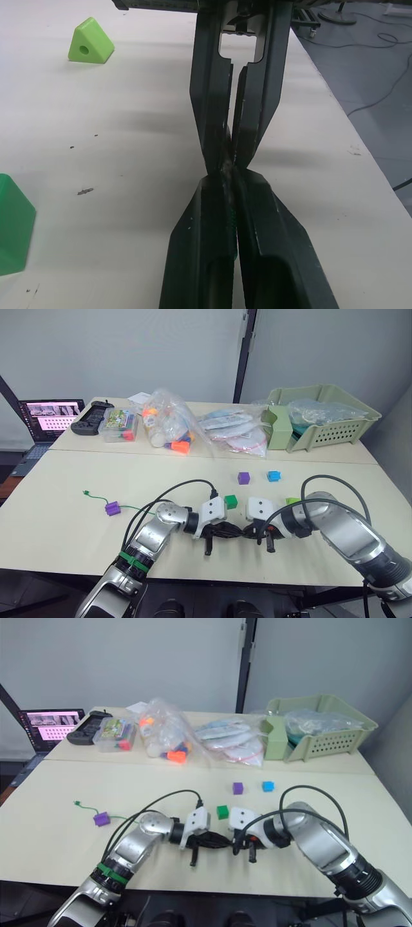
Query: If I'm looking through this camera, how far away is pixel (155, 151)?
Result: 5.8 in.
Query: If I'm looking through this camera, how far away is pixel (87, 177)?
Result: 5.2 in.
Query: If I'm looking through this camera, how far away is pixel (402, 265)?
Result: 4.3 in.
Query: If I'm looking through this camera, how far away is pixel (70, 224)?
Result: 4.5 in.
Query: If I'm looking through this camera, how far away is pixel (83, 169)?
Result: 5.4 in.
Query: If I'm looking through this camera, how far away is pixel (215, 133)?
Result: 3.8 in.
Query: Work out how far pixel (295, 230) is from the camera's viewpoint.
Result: 2.6 in.
